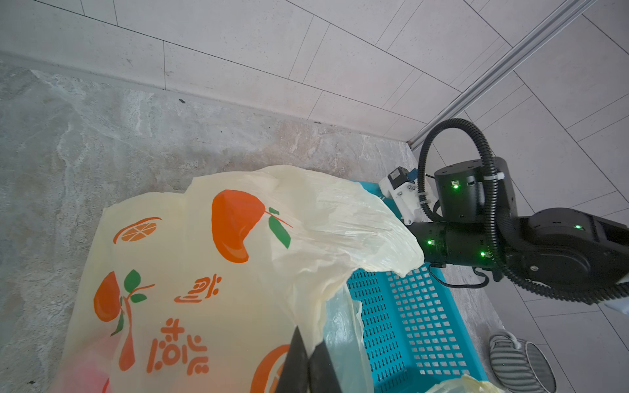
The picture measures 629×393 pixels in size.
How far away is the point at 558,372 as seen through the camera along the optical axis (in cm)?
55.4

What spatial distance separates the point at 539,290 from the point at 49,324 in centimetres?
46.2

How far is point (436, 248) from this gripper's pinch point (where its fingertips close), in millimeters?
222

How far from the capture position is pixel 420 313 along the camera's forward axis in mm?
404

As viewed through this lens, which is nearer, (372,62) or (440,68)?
(372,62)

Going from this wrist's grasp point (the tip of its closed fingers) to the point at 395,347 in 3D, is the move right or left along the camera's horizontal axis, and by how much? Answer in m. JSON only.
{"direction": "right", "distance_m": 0.165}

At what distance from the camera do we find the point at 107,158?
1.011ft

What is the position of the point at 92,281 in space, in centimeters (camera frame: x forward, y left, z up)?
(21.4, 20.9, -6.7)

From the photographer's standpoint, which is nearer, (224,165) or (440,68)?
(224,165)

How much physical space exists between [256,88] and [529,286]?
0.530 metres

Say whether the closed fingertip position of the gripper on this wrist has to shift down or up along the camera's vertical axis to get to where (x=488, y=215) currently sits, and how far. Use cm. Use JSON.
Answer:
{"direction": "up", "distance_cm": 4.4}

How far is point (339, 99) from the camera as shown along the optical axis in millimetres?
568

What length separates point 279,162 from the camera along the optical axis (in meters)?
0.455

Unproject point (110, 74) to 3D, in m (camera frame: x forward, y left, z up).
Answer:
(0.368, 0.326, 0.211)

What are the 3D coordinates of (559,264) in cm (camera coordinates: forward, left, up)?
(18.0, -21.0, -4.3)

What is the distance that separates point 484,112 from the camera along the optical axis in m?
0.675

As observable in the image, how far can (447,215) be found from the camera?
0.238 meters

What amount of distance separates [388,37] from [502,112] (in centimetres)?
44.2

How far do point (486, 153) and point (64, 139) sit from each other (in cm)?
50.1

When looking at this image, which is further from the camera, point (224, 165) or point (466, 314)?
point (466, 314)

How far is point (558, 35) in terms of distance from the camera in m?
0.544

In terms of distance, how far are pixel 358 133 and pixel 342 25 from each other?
0.271 m

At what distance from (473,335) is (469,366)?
23.6cm

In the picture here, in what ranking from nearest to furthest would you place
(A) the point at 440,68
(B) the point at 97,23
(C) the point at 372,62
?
(B) the point at 97,23 < (C) the point at 372,62 < (A) the point at 440,68

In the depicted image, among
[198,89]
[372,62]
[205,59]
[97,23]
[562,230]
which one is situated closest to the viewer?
[562,230]

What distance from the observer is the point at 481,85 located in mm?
655

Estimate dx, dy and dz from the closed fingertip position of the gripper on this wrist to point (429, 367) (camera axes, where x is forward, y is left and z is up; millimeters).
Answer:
(283, -217, -206)
